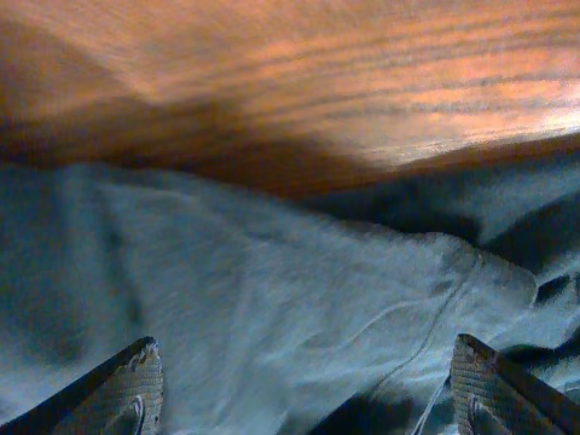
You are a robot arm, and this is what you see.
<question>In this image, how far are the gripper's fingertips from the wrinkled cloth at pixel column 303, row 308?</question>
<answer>About 3.0 inches</answer>
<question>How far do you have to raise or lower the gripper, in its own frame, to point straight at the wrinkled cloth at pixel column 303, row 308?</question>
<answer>Down by 1.5 inches</answer>
